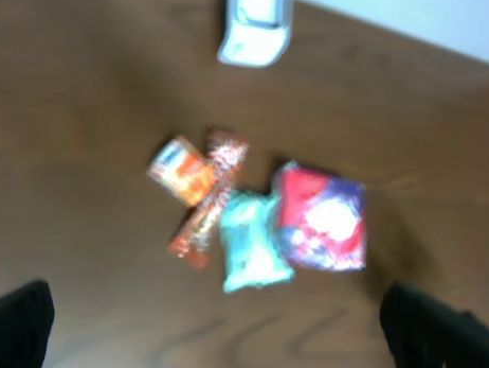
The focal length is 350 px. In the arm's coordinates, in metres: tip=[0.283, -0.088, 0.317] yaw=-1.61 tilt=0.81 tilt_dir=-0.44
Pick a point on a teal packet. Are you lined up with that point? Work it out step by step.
Teal packet: at (257, 266)
Where the gripper would land if lowered vertically: (100, 278)
Offset right in the image ≈ 0.181 m
Offset up in the image ≈ 0.016 m
Image right, in the arm's axes = (cos(yaw), sin(yaw)) = (cos(-1.61), sin(-1.61)) = (-0.039, -0.999)
Image up, in the arm's axes = (-sin(yaw), cos(yaw)) = (0.999, -0.039)
Move = offset right * image right + offset up * image up = 0.181 * (-0.039, -0.999) + 0.016 * (0.999, -0.039) = (0.009, -0.181) m
New position = tip + move = (0.283, -0.088) + (0.009, -0.181) = (0.292, -0.269) m
Length of the move = sqrt(0.009^2 + (-0.181)^2) = 0.181 m
Lined up (within 0.02 m)? 0.181 >= 0.02, so no
